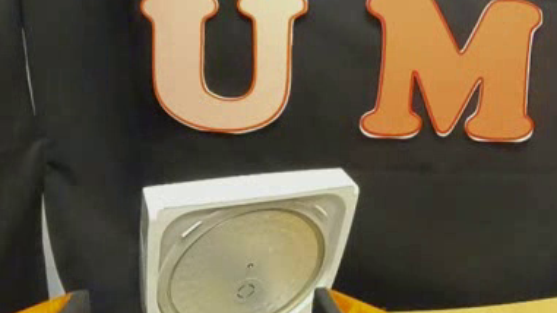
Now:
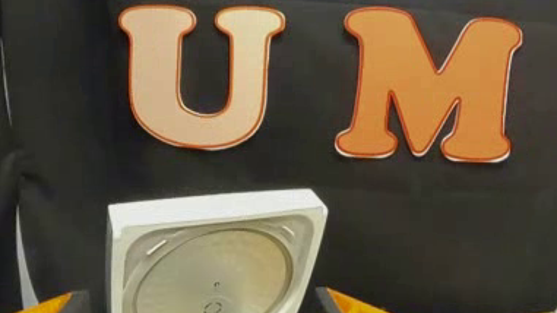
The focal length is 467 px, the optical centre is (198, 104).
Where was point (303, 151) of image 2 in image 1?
[328, 133]
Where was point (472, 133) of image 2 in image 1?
[496, 113]
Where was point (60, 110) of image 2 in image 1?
[85, 98]
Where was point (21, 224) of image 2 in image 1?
[46, 214]
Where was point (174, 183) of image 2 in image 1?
[202, 167]
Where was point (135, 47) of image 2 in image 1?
[157, 33]
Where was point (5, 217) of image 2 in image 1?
[31, 206]
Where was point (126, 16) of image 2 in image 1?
[148, 2]
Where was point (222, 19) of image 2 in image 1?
[245, 3]
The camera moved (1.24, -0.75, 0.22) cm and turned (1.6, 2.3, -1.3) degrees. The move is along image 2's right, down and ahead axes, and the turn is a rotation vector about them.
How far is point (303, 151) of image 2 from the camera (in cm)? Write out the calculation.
In image 1: (328, 133)
Lens distortion: too large to triangulate
Depth: about 82.4 cm
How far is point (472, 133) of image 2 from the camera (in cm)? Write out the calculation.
In image 1: (496, 113)
Lens distortion: too large to triangulate
Depth: about 76.5 cm
